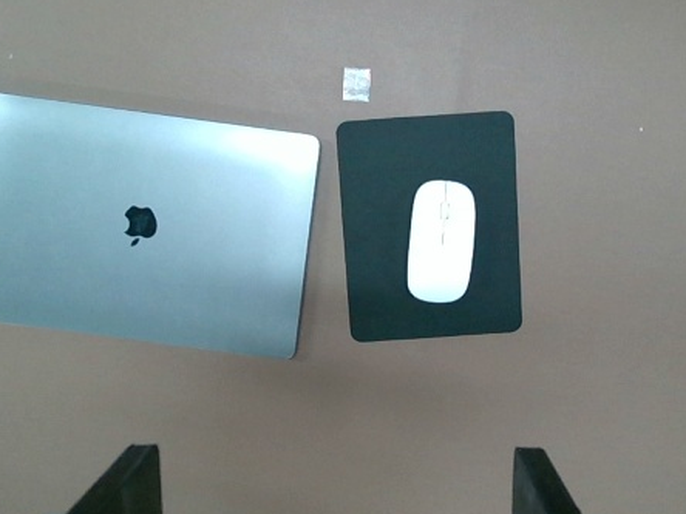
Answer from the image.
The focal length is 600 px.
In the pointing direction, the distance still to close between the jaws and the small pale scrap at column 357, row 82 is 40 cm.
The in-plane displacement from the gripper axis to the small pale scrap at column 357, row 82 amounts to 1 cm to the left and 17 cm up.
